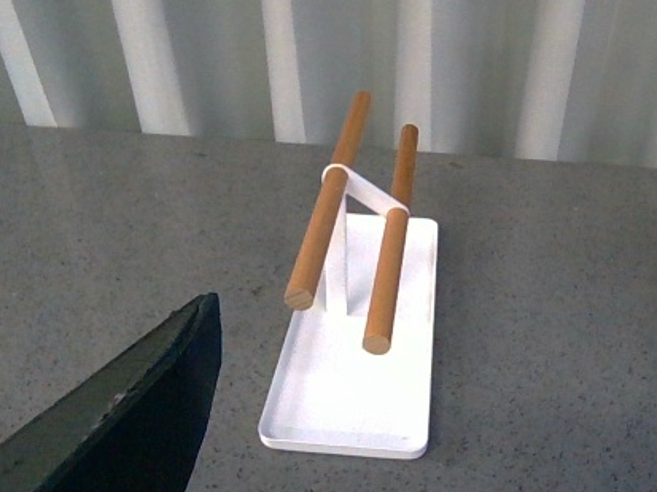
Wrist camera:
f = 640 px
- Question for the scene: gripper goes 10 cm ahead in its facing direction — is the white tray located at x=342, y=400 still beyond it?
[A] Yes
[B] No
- [A] Yes
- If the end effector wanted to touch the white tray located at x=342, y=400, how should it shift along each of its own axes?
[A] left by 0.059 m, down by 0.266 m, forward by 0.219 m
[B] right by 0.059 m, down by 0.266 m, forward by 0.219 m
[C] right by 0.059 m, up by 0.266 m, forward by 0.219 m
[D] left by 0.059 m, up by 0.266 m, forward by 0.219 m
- [A] left by 0.059 m, down by 0.266 m, forward by 0.219 m
